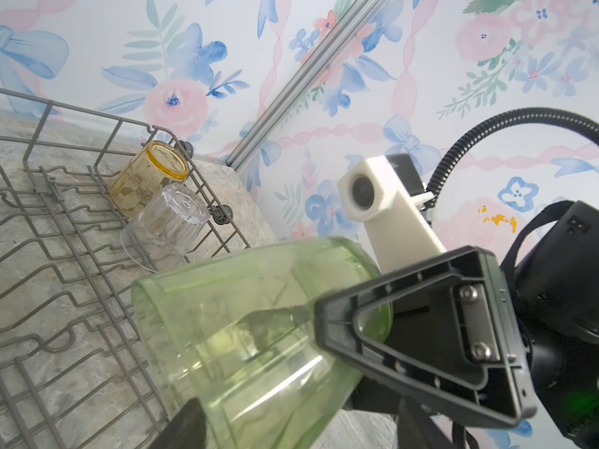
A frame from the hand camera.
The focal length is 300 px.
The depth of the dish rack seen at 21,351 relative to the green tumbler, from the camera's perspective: farther.
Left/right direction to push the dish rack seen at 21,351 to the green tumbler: right.
